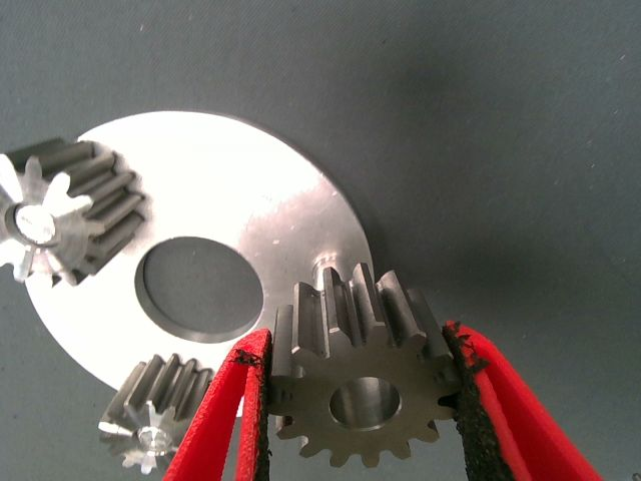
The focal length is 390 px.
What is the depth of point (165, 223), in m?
0.14
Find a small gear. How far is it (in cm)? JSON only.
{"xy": [364, 371], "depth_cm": 7.9}
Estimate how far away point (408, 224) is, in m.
0.15
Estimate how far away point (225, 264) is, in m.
0.15
